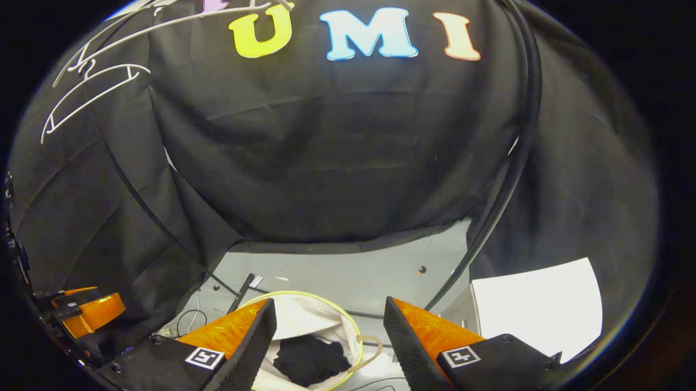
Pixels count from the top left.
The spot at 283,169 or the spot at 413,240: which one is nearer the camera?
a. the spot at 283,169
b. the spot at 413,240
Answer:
a
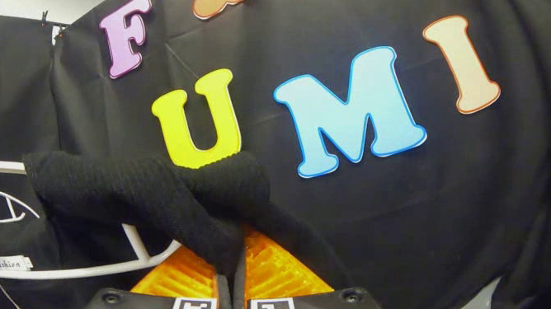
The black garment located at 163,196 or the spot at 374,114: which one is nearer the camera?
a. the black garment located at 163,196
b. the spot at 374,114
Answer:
a
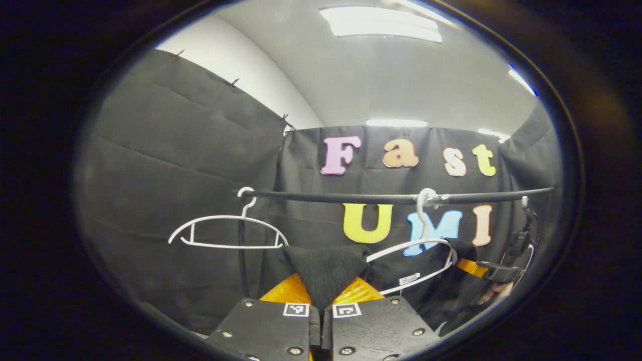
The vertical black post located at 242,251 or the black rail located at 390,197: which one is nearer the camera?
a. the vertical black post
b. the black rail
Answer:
b
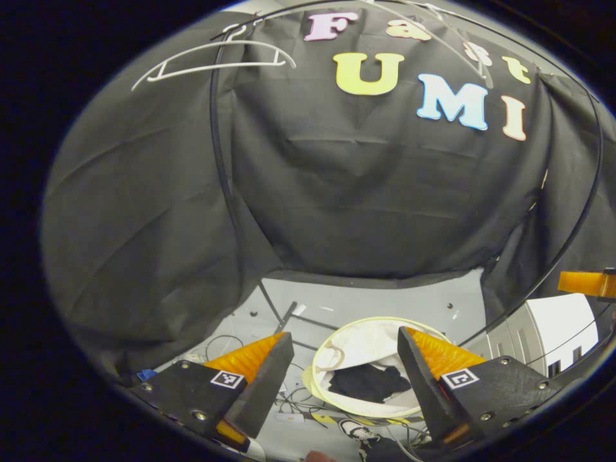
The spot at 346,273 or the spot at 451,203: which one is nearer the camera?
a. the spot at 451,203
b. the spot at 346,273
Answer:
a
